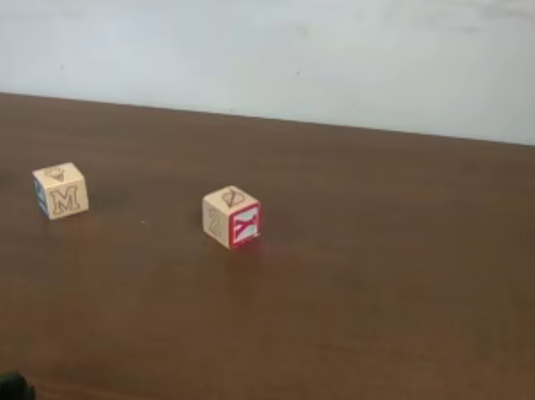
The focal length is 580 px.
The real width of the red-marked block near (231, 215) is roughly 43 mm.
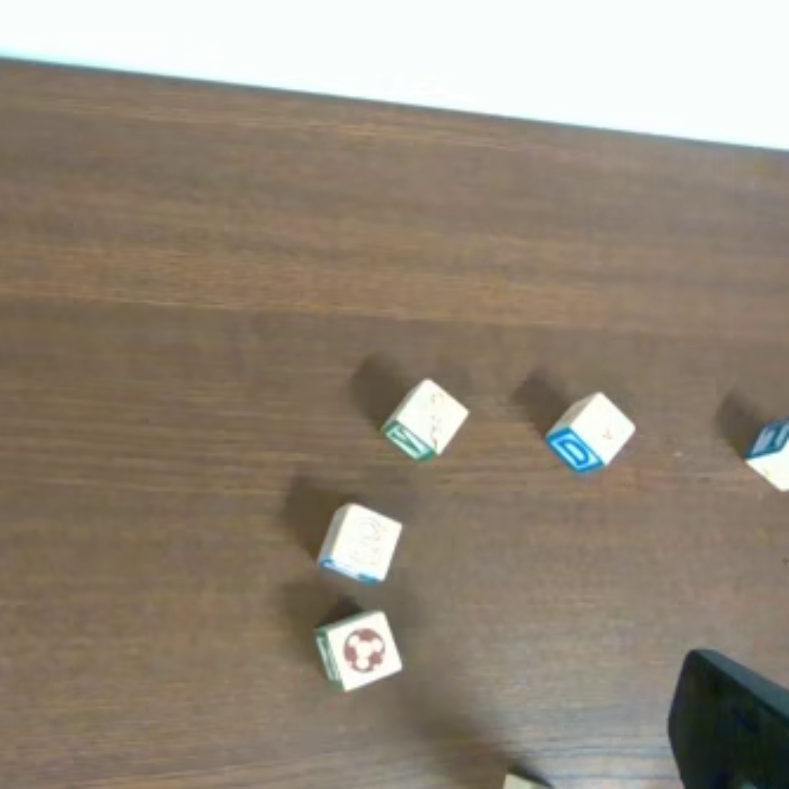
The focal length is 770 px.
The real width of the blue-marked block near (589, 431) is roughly 42 mm.
